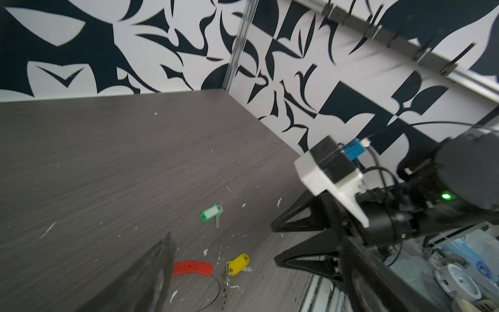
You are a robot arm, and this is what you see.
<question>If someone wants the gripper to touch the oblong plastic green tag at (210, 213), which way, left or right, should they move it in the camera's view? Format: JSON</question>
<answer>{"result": "left"}</answer>
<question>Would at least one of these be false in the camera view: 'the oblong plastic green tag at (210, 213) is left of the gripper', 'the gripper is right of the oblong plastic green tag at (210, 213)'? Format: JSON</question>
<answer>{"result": "no"}</answer>
